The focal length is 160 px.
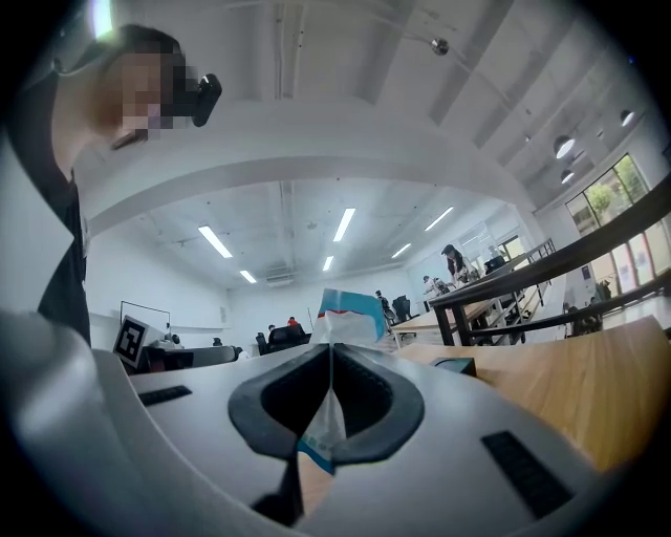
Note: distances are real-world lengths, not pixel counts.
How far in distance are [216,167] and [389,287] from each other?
7.32 metres

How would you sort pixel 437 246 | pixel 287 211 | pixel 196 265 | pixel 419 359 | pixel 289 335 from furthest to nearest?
pixel 437 246
pixel 196 265
pixel 287 211
pixel 289 335
pixel 419 359

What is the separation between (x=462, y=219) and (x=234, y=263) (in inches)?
321.27

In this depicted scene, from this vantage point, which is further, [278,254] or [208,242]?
[278,254]

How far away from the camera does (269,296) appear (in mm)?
6373

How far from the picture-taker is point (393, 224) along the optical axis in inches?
224.01

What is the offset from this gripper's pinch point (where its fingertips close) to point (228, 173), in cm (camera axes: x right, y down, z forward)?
(-76.5, -74.3, 83.3)

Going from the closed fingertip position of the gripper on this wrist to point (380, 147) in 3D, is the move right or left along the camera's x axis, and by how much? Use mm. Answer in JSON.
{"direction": "right", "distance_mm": 452}

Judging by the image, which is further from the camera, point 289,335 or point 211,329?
point 211,329

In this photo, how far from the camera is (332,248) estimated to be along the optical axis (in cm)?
597.1

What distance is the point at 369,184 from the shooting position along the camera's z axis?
357.9 cm

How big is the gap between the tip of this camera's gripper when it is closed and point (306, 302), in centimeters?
672.1

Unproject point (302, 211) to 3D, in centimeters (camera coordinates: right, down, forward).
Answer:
(-78.1, -142.3, 384.9)

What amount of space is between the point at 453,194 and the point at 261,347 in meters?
8.71

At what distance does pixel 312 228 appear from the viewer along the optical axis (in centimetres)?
325.1

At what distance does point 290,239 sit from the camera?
468.4 centimetres

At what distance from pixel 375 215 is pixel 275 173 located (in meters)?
4.31

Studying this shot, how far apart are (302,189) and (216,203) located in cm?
182.8

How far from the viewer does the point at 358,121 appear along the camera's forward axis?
57.14 inches

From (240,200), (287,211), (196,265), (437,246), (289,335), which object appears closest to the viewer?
(289,335)

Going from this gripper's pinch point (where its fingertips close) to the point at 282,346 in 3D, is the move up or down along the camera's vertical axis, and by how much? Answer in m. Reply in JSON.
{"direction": "down", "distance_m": 0.723}

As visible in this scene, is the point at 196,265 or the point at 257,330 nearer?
the point at 196,265

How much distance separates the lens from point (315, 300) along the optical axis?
262.51 inches

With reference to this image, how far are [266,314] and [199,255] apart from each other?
134.02 inches

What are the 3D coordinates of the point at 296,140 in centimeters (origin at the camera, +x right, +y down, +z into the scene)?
(-30.3, -104.0, 107.3)

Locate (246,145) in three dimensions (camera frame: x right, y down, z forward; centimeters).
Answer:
(-67.6, -95.8, 97.1)

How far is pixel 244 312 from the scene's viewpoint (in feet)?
19.53
